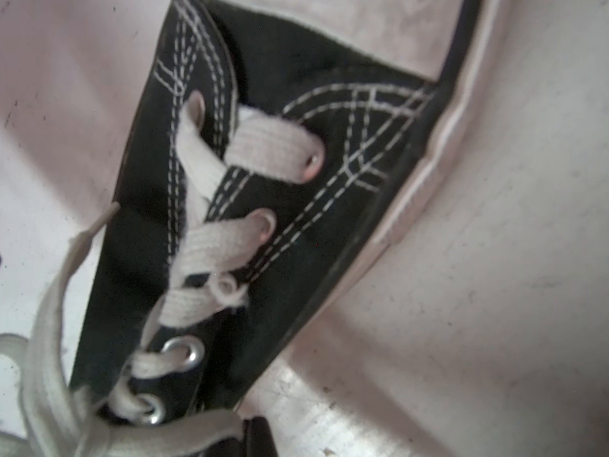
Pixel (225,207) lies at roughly 7.1 centimeters from the camera.
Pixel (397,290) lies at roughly 10.7 centimeters from the camera.
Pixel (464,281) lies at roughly 10.1 centimeters from the camera.
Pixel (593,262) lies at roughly 9.2 centimeters from the camera.
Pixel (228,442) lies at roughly 7.7 centimeters from the camera.
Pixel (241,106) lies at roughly 7.7 centimeters from the camera.
